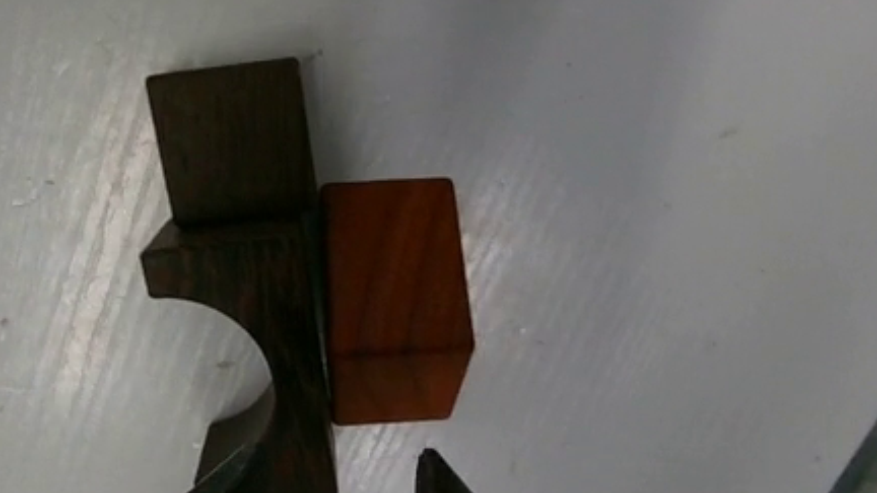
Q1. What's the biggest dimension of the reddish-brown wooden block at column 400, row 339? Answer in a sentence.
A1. Tip to tip, the reddish-brown wooden block at column 400, row 339 measures about 5.5 cm.

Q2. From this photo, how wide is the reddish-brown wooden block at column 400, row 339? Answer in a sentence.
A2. The width across the reddish-brown wooden block at column 400, row 339 works out to 2.9 cm.

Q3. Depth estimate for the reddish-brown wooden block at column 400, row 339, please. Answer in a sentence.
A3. In this image, the depth of the reddish-brown wooden block at column 400, row 339 is roughly 15.9 cm.

